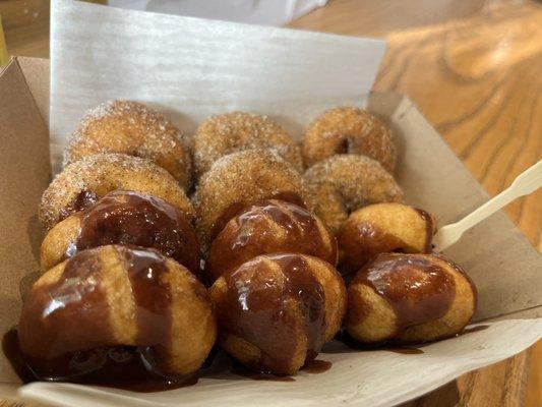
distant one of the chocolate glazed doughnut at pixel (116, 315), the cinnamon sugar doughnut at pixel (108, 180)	cinnamon sugar doughnut
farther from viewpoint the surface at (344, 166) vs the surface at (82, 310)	surface at (344, 166)
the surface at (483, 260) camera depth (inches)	13.2
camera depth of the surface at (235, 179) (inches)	12.2
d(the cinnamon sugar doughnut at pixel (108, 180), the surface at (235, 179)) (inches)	1.9
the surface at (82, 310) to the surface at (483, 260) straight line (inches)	6.9
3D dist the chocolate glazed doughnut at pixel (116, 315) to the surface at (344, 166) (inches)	5.9
